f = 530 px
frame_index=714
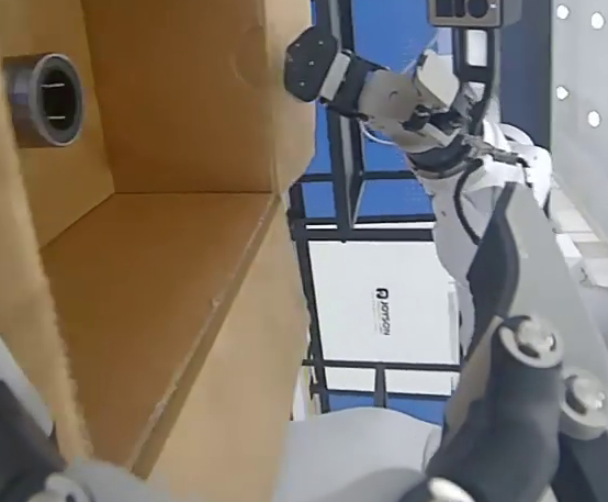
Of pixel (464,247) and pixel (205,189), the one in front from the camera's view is pixel (205,189).
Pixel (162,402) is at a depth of 22.4 centimeters.
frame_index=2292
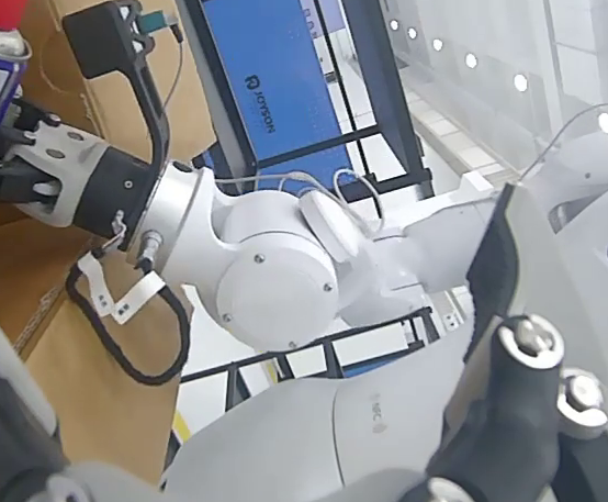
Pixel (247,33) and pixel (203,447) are 280.1 centimeters apart.
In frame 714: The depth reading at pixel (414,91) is 38.7 centimeters.
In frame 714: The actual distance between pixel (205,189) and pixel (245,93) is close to 9.1 centimeters.
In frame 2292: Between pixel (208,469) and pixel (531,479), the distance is 47.7 centimeters.
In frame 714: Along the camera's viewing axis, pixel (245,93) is 40.6 centimeters out.
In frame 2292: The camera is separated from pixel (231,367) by 177.9 centimeters.
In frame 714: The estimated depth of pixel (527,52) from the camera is 88.6 centimeters.
